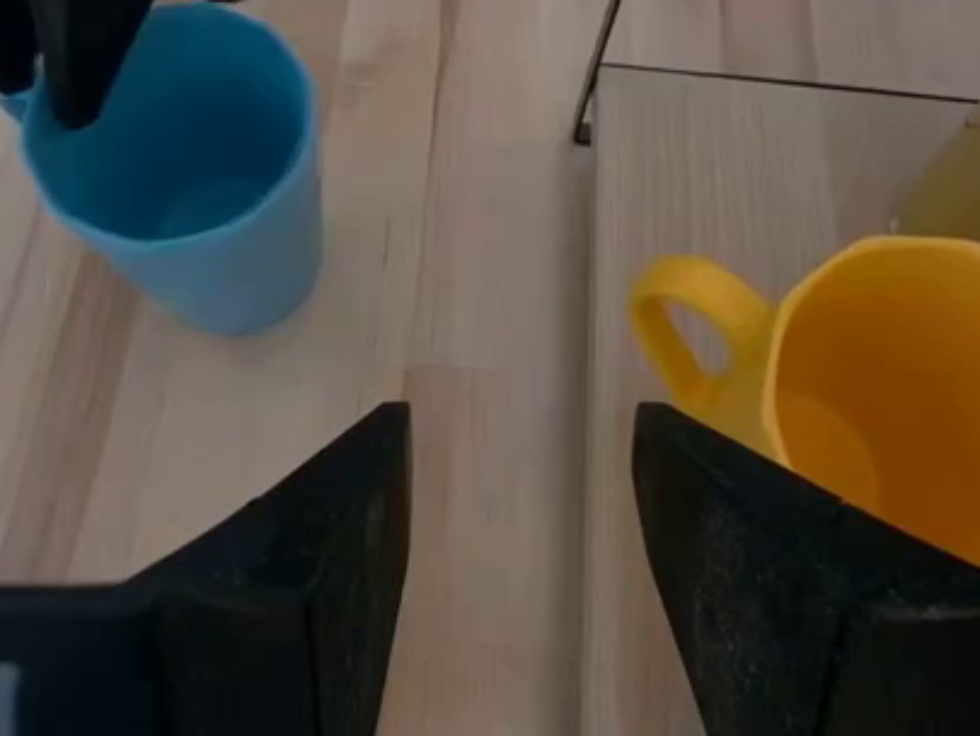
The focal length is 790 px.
the orange-yellow mug at <930, 386> distance along gripper axis = 0.101 m
TCP to the handle at <683, 279> along tool axis = 0.093 m
finger-to-blue mug at <182, 182> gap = 0.247 m
side offset from the jaws to the handle at <683, 279> = 0.044 m to the right
the orange-yellow mug at <930, 386> left-right relation to gripper = Right
